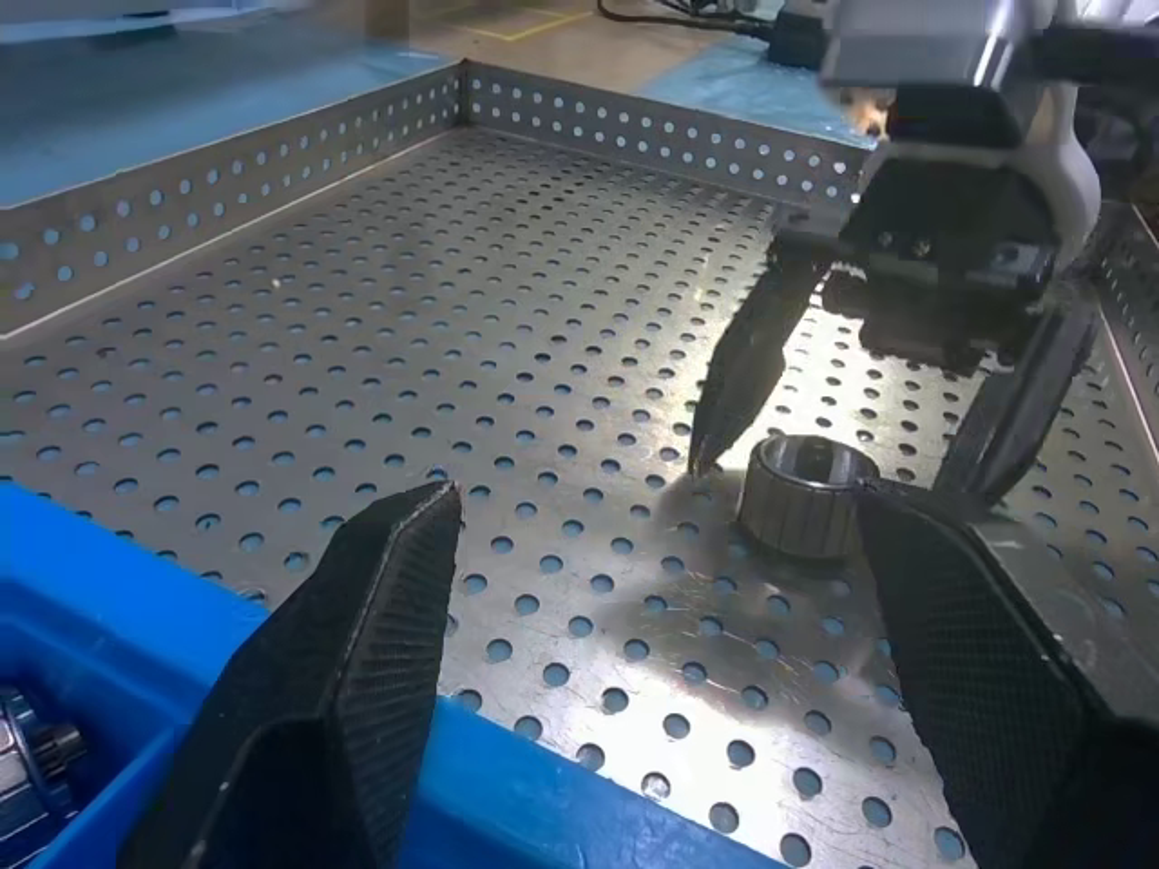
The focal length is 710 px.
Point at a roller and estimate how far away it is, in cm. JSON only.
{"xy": [804, 495], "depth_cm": 19.7}
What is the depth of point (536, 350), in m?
0.28
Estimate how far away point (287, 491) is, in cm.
21.1
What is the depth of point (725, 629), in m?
0.18
